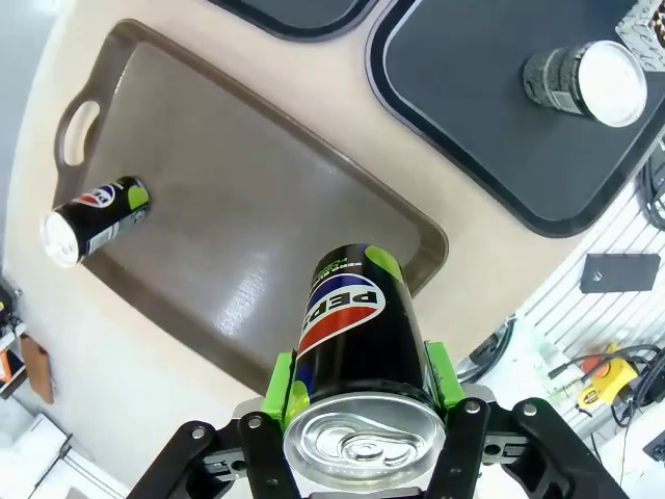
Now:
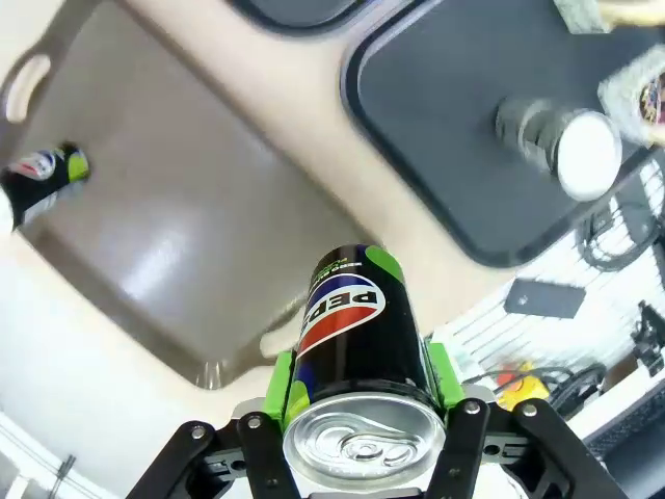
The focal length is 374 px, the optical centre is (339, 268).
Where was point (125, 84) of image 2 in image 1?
[173, 116]
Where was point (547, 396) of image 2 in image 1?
[634, 378]
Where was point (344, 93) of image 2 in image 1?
[373, 84]
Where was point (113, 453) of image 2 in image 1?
hidden
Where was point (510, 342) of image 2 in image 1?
[592, 324]
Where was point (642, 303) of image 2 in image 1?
out of view
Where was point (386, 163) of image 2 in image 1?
[430, 147]
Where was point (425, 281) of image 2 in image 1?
[492, 261]
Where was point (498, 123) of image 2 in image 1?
[526, 82]
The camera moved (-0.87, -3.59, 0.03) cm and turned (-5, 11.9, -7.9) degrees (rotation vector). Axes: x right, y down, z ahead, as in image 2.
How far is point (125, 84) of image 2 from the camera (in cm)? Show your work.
In image 1: (173, 116)
Lens distortion: too large to triangulate
Depth by eye ≈ 26.5 cm
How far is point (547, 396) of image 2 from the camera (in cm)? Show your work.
In image 1: (634, 378)
Lens distortion: too large to triangulate
Depth by eye ≈ 59.5 cm
